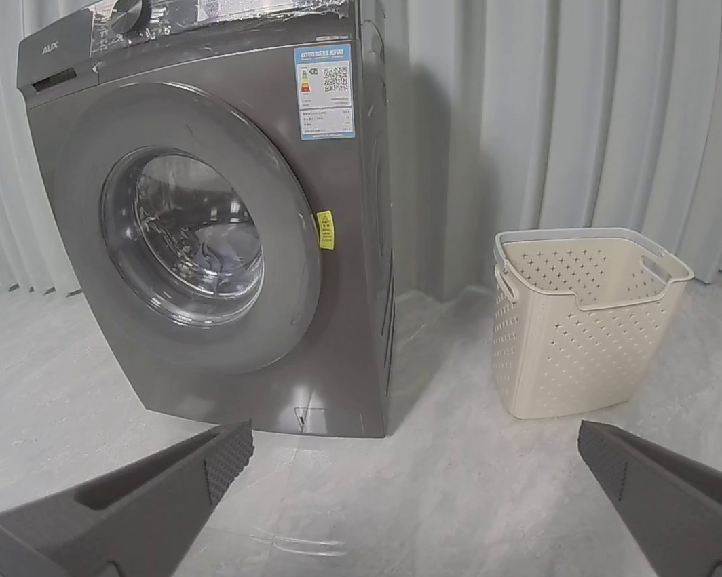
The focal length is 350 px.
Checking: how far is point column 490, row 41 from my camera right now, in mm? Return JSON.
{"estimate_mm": 747}

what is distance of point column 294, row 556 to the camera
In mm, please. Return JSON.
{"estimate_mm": 532}

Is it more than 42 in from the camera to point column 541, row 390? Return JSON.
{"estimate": false}

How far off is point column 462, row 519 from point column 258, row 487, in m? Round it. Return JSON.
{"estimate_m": 0.39}

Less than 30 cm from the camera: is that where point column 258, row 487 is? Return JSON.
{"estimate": false}

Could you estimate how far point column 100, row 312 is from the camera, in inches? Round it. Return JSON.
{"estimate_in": 25}

